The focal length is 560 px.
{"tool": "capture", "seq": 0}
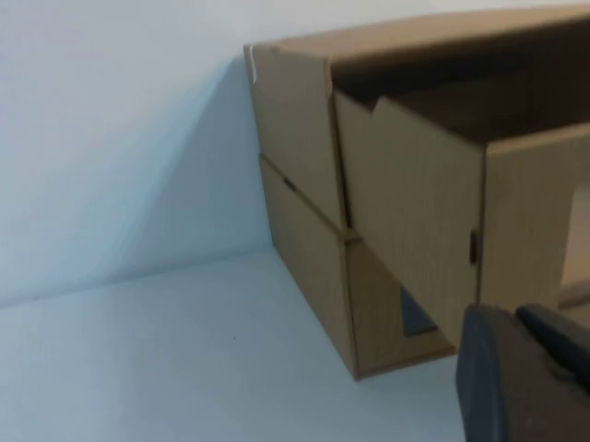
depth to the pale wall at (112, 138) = 67.0 centimetres
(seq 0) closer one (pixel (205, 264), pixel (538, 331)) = pixel (538, 331)
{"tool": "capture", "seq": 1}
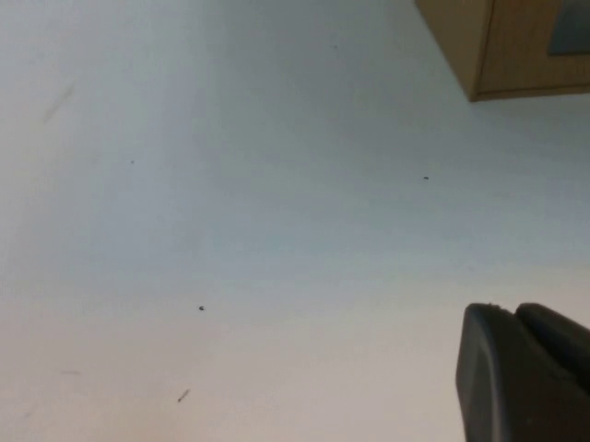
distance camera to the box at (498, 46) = 40.3 centimetres
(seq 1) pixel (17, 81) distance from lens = 48.3 centimetres
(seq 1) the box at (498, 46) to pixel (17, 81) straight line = 39.0 centimetres
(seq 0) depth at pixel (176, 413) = 48.0 centimetres
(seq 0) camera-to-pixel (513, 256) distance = 28.1 centimetres
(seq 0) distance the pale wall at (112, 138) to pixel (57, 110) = 6.5 centimetres
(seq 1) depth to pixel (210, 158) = 38.5 centimetres
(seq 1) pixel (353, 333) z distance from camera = 26.8 centimetres
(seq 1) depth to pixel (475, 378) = 10.4 centimetres
